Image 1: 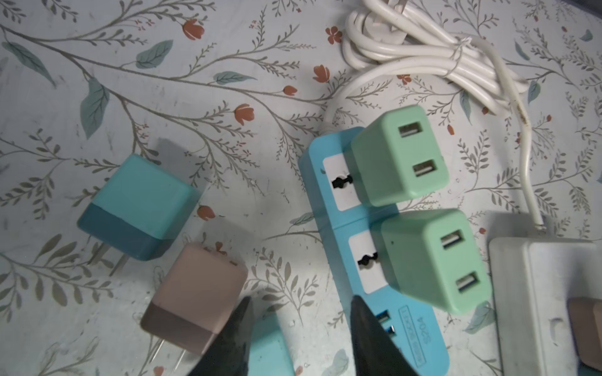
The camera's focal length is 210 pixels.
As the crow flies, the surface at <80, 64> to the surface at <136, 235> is 12.5 cm.
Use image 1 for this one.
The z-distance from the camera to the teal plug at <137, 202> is 11.6 cm.
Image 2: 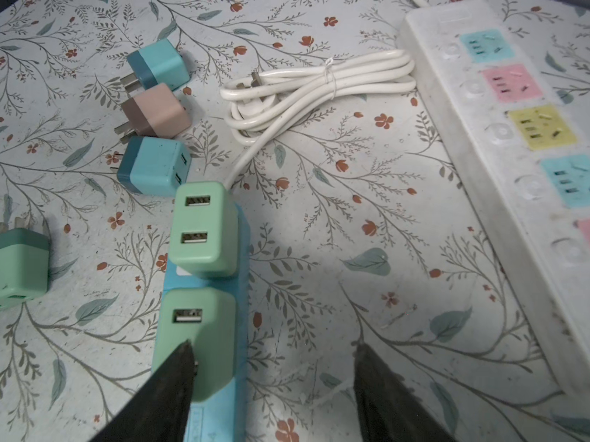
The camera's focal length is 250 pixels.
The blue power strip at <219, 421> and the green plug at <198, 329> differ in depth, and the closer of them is the green plug.
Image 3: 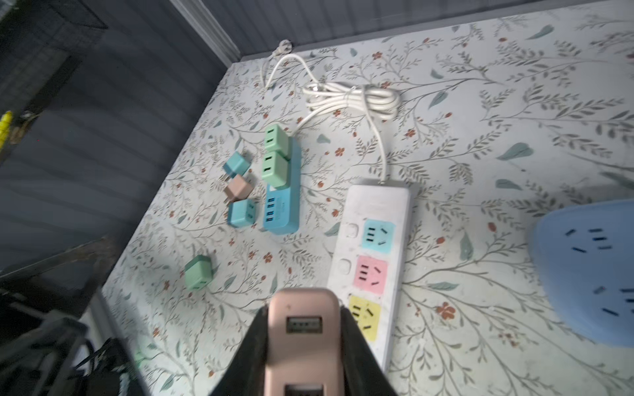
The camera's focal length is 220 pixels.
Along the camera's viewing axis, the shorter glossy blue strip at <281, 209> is 34.5 cm out.
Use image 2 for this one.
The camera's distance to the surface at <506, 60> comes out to 21.7 cm.
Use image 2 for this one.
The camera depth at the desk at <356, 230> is 19.6 cm.
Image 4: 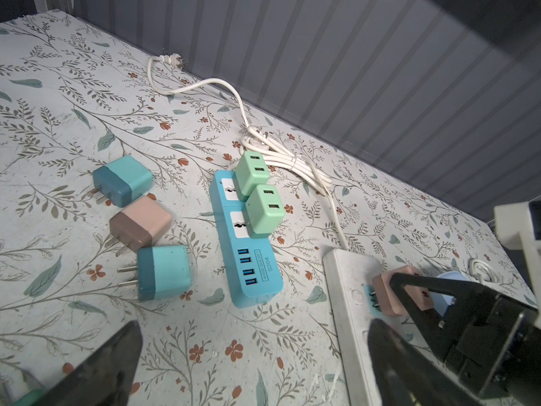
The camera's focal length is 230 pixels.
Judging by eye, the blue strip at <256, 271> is 23.9 cm from the camera.
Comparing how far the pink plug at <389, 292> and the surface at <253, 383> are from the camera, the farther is the pink plug at <389, 292>.
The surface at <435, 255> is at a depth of 46.5 cm.
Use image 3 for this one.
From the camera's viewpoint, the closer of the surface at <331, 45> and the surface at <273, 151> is the surface at <273, 151>.
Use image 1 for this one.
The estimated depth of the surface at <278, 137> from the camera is 16.5 cm.
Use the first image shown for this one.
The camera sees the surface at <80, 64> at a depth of 14.5 cm.
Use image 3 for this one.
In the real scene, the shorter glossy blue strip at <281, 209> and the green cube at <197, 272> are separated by 18.9 cm, point to point.
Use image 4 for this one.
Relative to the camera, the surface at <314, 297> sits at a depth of 28.9 cm.
